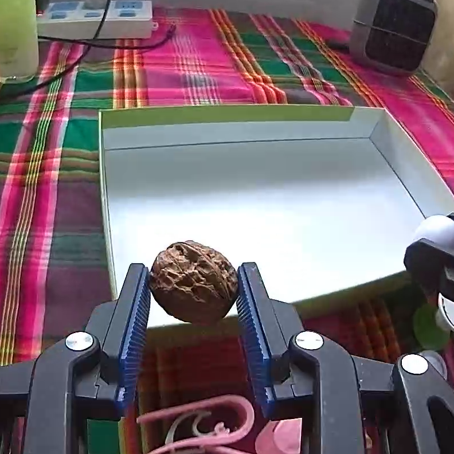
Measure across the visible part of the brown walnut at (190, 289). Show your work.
Real size ≈ 2.6 cm
Endpoints: (179, 319), (208, 246)
Size in pixels = √((208 - 179)² + (319 - 246)²) = 79 px
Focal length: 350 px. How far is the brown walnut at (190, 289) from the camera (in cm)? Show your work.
Depth = focal length · real size / size in pixels = 350 · 2.6 / 79 = 11.5 cm
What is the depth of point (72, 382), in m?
0.06
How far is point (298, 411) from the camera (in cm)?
6.4
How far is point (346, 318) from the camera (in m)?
0.18
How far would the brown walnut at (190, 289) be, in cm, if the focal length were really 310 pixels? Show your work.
Depth = focal length · real size / size in pixels = 310 · 2.6 / 79 = 10.2 cm
